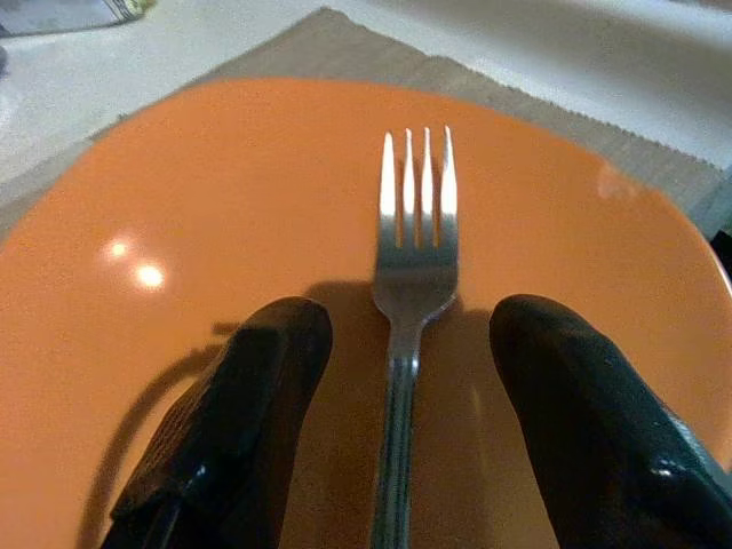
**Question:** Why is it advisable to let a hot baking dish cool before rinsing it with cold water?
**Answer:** A sudden change in temperature may cause the dish to crack or warp.

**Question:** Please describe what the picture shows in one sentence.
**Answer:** A metal fork lies on a glossy orange plate between two black gripper fingers, with a grayish mat and a pale surface beneath the plate.

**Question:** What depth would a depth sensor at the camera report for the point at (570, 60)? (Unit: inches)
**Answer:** About 7.2in.

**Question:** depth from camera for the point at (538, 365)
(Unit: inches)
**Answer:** 3.2in from the camera.

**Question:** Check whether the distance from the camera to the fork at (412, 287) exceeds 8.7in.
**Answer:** Nope.

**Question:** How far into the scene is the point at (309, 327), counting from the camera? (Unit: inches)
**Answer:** About 3.8in from the camera.

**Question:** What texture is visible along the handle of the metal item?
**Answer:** Lengthwise grooves

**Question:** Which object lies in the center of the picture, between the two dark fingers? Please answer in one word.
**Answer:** Fork

